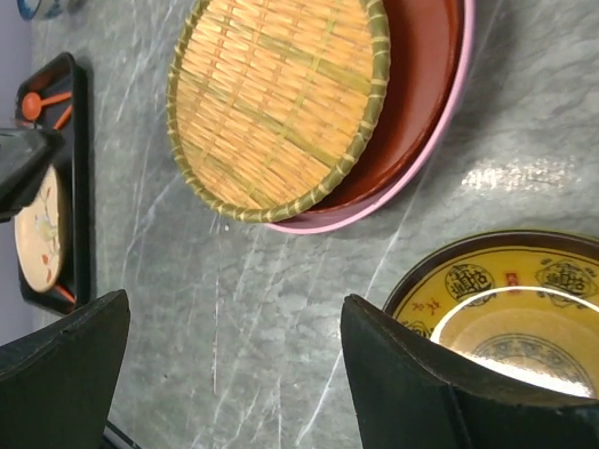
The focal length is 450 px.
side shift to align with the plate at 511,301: 13 cm to the right
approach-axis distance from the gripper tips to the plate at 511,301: 3 cm
